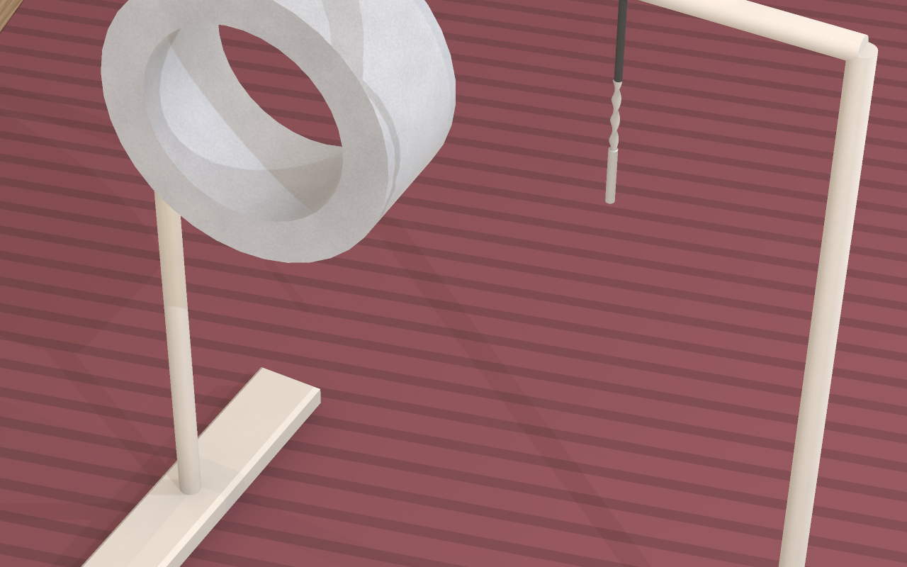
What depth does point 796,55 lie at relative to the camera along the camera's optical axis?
50.98 inches

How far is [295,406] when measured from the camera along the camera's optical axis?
41.70 inches

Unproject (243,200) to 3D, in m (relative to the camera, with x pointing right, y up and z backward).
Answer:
(-0.072, 0.028, -0.842)

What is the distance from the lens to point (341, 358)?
110.6 cm

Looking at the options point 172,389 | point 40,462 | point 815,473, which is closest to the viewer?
point 815,473

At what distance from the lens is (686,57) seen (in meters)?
1.293

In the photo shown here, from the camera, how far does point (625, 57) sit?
1.292 m

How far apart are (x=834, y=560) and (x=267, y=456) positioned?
24.0 cm

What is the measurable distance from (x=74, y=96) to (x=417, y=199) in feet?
0.639

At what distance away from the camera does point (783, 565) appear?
0.871 metres

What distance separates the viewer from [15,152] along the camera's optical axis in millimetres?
1223

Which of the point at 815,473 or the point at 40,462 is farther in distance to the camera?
the point at 40,462

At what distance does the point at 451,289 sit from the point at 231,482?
0.171m

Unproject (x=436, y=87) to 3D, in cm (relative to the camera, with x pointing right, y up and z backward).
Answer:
(-0.5, 6.4, -81.2)

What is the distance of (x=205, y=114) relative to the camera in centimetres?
85.4

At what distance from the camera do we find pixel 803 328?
3.690 ft

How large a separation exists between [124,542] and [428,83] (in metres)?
0.283

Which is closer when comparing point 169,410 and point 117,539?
point 117,539

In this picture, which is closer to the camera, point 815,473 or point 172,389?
point 815,473

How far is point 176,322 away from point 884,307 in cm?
35.4

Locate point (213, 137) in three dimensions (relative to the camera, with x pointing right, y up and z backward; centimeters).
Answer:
(-8.3, 5.1, -85.4)

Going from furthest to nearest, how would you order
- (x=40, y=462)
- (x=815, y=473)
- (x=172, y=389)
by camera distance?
(x=40, y=462) → (x=172, y=389) → (x=815, y=473)
